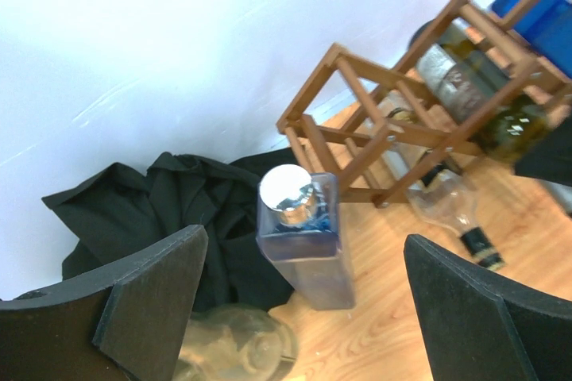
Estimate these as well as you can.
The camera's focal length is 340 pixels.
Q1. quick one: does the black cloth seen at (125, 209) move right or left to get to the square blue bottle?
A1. Right

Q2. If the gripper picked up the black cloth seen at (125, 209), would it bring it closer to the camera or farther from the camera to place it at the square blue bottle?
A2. Closer

